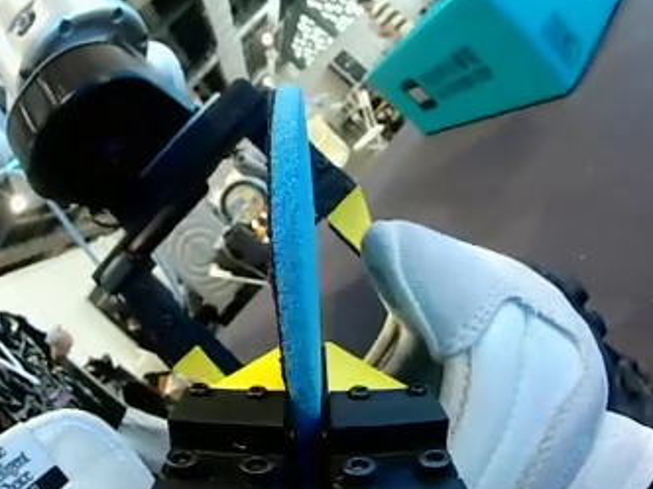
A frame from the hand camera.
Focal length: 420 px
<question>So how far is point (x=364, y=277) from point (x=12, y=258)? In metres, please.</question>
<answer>5.67 m.</answer>
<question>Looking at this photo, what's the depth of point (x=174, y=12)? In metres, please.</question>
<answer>5.94 m.</answer>
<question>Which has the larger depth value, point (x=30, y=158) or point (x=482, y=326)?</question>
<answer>Point (x=30, y=158).</answer>
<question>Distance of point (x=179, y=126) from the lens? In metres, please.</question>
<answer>0.18 m.</answer>
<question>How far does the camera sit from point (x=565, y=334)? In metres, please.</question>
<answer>0.09 m.</answer>
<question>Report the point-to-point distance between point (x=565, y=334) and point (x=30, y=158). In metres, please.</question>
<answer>0.19 m.</answer>
